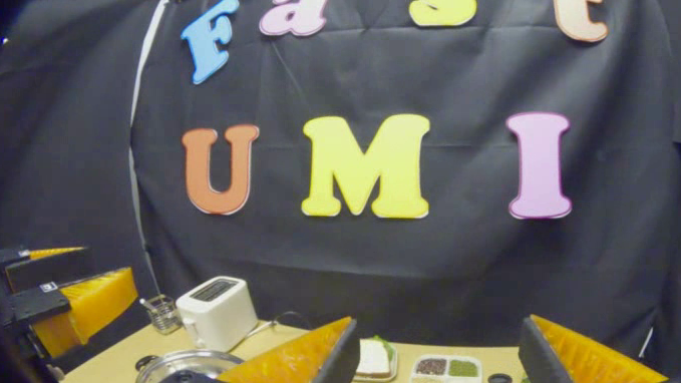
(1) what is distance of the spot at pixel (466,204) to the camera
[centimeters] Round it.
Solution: About 79 centimeters.
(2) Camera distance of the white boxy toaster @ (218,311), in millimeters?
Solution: About 747 millimeters.
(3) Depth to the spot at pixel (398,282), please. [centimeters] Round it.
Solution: About 87 centimeters.
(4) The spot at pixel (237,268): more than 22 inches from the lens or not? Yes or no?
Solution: Yes.
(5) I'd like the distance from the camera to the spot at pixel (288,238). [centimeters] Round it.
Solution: About 95 centimeters.
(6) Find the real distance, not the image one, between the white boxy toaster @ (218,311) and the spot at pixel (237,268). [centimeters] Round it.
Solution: About 27 centimeters.
